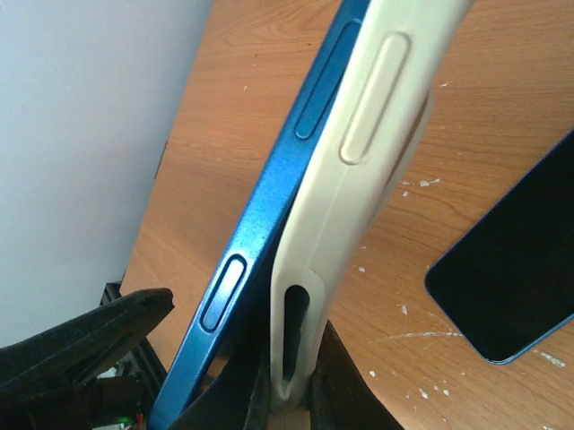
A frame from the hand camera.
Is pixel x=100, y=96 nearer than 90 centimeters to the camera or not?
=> Yes
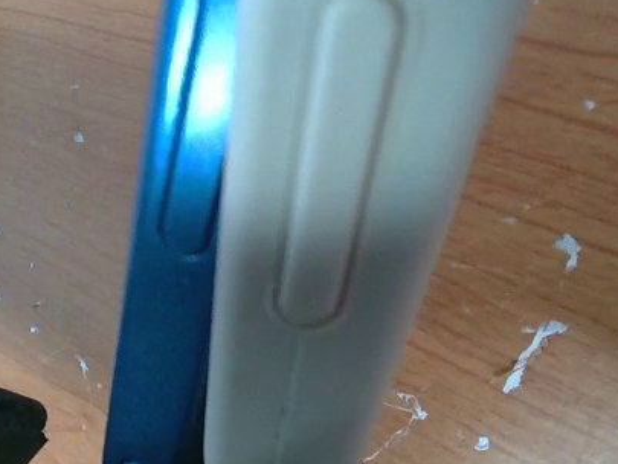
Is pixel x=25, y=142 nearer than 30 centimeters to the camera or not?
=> Yes
